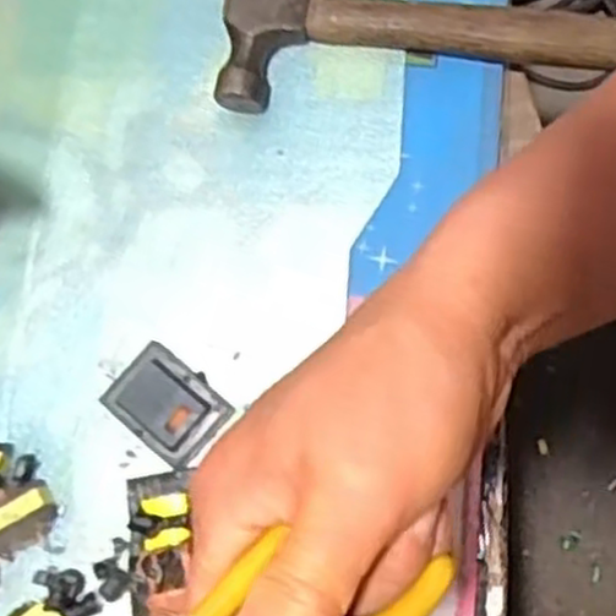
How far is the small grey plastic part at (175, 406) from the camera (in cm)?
47.1
